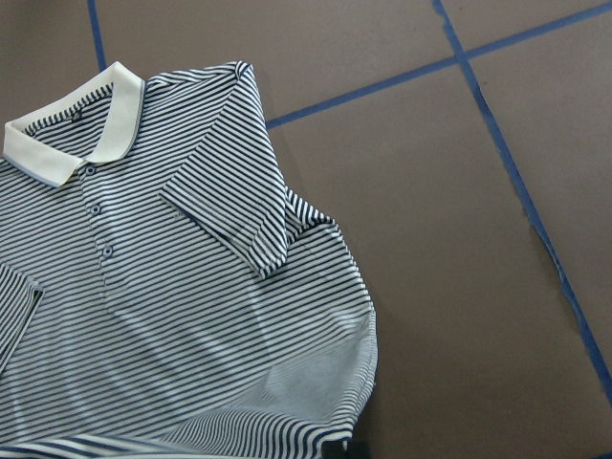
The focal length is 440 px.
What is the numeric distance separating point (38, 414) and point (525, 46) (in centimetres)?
62.7

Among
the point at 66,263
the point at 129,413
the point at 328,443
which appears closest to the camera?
the point at 328,443

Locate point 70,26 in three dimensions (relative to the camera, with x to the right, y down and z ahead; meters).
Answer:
(-0.308, -0.263, 0.573)

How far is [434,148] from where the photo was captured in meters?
0.455

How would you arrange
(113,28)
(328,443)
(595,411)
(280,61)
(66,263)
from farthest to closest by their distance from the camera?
(113,28), (280,61), (66,263), (595,411), (328,443)

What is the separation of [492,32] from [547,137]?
132 mm

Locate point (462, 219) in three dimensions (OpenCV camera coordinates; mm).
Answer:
(152, -8, 433)

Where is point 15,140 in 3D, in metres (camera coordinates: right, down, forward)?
(-0.352, -0.106, 0.532)

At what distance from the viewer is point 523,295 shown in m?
0.408

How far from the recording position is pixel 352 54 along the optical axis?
49.8 centimetres

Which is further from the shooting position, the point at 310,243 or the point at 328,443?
the point at 310,243

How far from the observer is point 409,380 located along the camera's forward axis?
405 mm

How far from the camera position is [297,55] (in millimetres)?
509

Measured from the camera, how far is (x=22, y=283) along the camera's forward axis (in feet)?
1.569

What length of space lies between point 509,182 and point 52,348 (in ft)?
1.608

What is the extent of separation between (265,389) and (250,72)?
1.088ft

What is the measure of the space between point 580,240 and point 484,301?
10.7 cm

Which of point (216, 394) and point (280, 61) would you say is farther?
point (280, 61)

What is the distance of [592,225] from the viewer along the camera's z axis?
413mm

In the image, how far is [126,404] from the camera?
1.390ft

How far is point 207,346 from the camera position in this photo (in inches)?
16.57

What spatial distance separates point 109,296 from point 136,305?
0.107ft

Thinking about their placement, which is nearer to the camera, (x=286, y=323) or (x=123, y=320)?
(x=286, y=323)
